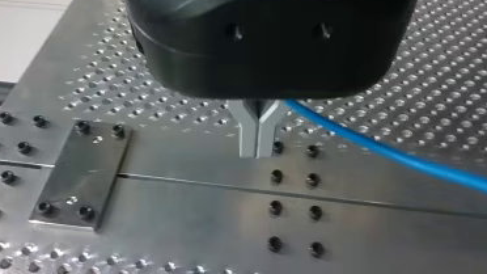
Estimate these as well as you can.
Question: Width across the bolted plate, please.
Answer: Something like 5.2 centimeters.

